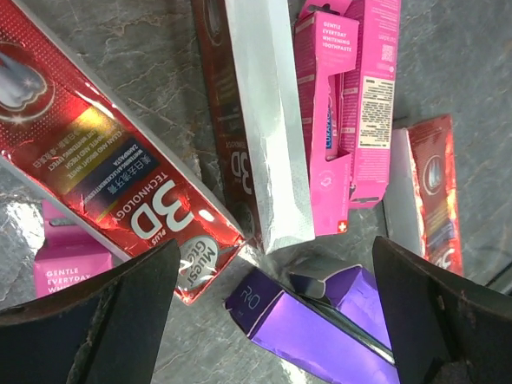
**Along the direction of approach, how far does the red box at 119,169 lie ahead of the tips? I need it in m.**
0.050m

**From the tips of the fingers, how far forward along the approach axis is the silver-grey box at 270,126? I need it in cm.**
7.9cm

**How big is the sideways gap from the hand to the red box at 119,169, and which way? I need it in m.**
left by 0.084m

